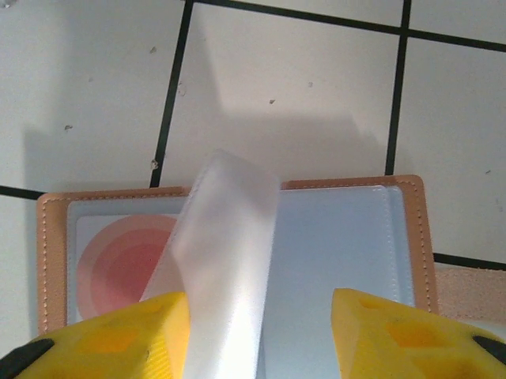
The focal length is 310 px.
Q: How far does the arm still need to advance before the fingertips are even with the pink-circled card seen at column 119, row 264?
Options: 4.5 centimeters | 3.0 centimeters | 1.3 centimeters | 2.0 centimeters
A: 3.0 centimeters
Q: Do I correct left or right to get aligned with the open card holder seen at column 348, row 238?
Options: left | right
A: right
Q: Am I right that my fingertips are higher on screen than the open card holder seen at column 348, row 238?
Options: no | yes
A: no
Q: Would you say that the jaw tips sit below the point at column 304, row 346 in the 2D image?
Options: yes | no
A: no
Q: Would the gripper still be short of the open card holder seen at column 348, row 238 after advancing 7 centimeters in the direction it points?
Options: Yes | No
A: No
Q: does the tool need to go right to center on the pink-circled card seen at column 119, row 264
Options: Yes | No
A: No
